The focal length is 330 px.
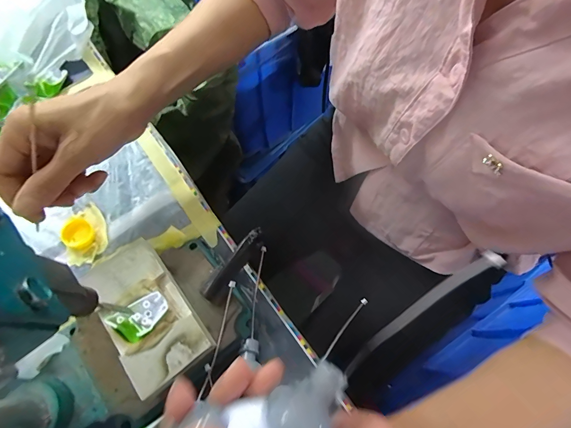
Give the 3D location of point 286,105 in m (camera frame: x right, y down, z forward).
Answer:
(0.002, -0.267, 0.804)

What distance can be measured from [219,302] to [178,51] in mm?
224

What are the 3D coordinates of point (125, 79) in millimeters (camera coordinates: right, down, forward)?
(-129, -108, 262)

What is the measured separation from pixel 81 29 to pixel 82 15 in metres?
0.019

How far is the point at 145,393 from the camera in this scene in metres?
0.237

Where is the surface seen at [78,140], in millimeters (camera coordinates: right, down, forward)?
(-154, -55, 243)

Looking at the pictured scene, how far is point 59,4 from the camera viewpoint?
0.406 m

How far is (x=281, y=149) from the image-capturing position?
0.902 meters

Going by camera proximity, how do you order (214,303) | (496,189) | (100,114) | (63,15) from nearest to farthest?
1. (496,189)
2. (100,114)
3. (214,303)
4. (63,15)

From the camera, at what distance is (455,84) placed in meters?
0.203

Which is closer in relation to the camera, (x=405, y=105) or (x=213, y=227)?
(x=405, y=105)

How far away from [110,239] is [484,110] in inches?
13.33

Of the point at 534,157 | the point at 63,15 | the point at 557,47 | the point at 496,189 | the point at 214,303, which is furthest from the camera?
the point at 63,15

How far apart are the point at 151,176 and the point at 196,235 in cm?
8.6

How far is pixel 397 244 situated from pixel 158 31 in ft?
1.678

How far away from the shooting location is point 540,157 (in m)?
0.195

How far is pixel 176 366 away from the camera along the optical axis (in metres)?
0.244

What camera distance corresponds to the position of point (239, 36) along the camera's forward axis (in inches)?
13.29

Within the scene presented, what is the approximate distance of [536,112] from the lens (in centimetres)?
18.2

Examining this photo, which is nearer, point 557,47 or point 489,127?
point 557,47

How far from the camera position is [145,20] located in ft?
1.830

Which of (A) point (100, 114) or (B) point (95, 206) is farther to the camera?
(B) point (95, 206)

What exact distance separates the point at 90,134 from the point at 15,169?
0.065m
